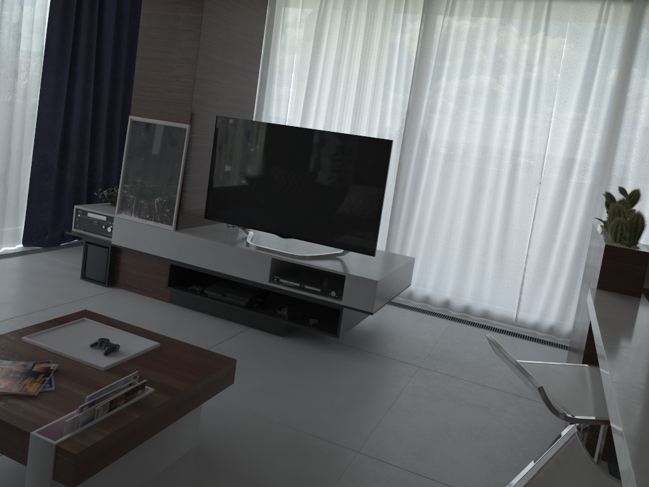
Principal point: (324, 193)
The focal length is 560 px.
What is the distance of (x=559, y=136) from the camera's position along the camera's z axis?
415cm

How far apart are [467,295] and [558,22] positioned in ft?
7.16

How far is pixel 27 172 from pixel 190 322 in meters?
2.16

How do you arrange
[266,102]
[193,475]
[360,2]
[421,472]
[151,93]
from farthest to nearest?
[266,102] → [360,2] → [151,93] → [421,472] → [193,475]

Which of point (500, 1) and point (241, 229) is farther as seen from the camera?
point (500, 1)

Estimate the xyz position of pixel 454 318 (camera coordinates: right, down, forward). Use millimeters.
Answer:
(1018, 978, 4376)

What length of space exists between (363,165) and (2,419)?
2.25 meters

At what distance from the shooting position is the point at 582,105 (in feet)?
13.2

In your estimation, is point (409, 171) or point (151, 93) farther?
point (409, 171)

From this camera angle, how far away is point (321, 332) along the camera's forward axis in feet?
10.8

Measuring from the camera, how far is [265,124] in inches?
142

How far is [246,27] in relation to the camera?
406 centimetres

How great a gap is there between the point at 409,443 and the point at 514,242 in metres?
2.30

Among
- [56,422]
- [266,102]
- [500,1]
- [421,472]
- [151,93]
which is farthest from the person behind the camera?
[266,102]

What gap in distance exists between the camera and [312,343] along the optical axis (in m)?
3.42

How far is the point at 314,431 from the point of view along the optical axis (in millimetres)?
2414

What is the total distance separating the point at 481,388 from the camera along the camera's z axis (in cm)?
311

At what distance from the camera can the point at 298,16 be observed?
16.3 ft

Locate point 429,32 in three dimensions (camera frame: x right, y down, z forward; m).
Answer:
(0.84, -1.29, 4.48)

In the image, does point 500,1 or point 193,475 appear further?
point 500,1

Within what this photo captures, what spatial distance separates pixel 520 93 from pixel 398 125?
0.98 meters

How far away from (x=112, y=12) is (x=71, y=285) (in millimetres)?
2523

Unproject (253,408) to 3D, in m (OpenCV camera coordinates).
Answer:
(-0.32, 0.97, 2.53)
